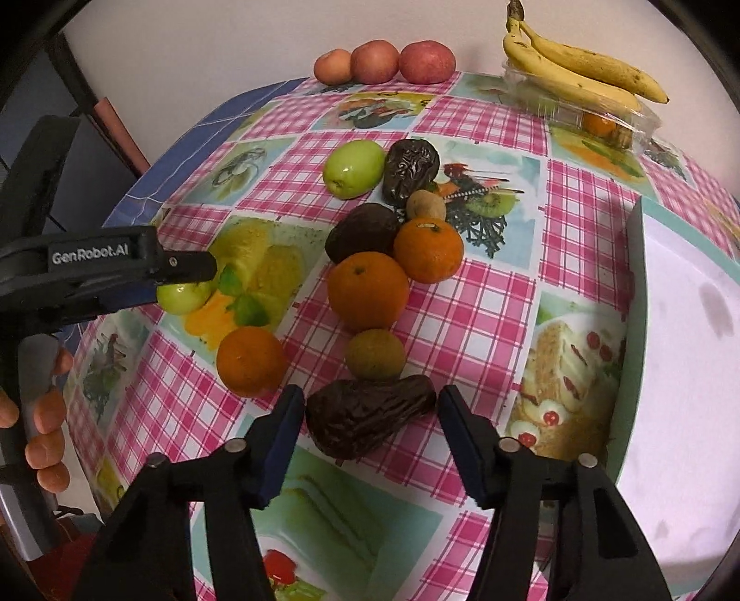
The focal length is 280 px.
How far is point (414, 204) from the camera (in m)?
0.156
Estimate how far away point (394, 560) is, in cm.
9.3
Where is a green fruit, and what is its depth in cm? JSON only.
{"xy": [353, 169], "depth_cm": 16.6}
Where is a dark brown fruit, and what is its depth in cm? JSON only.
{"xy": [350, 416], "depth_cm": 9.9}
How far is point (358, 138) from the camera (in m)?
0.229
